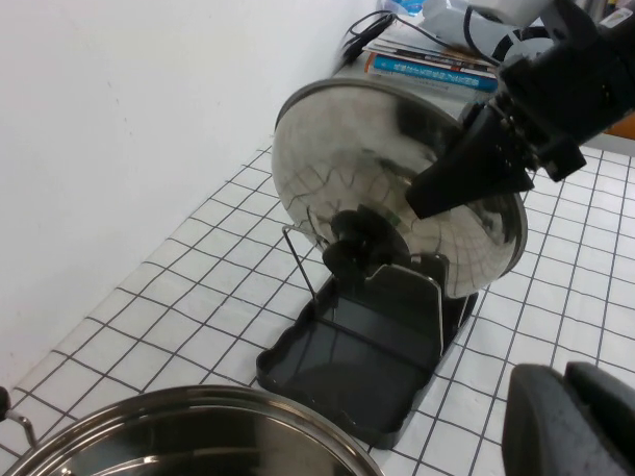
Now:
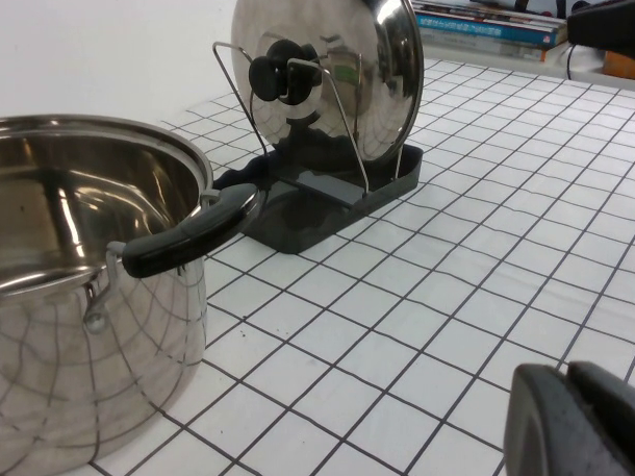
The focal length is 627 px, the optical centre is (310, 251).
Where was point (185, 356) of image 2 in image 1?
out of view
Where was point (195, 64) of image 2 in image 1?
[198, 172]
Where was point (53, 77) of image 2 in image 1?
[75, 245]
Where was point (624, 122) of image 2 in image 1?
[621, 201]
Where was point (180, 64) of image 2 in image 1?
[186, 178]
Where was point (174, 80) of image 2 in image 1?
[180, 196]
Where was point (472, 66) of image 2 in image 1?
hidden
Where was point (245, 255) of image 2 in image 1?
hidden
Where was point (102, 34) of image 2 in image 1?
[119, 183]
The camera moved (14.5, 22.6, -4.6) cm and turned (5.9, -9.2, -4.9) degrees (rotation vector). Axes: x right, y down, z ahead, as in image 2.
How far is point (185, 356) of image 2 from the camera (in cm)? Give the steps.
In image 1: out of view, so can't triangulate
Estimated depth ≈ 37.8 cm
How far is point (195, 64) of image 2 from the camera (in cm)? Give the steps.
In image 1: (198, 172)
Lens distortion: small
Corrected for the turn = (198, 172) rotated by (-5.9, 9.2, 4.9) degrees = (305, 233)
Disparity in y = 233 - 64 = 169 px
Pixels from centre = 233 - 251 = -18 px
Depth = (focal length × move down - pixels from centre × move ahead) / disparity = (627 × 22.6 - (-18) × (-4.6)) / 169 = (14170.2 - 82.8) / 169 = 14087.4 / 169 = 83.4 cm
